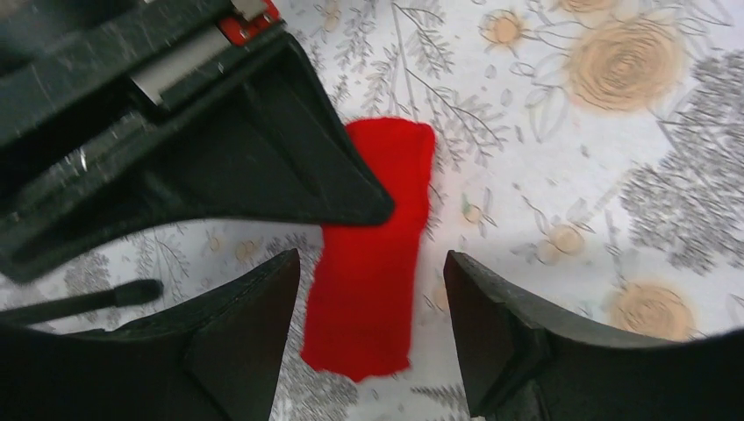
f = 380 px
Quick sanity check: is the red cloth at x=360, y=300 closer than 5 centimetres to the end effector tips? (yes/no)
Yes.
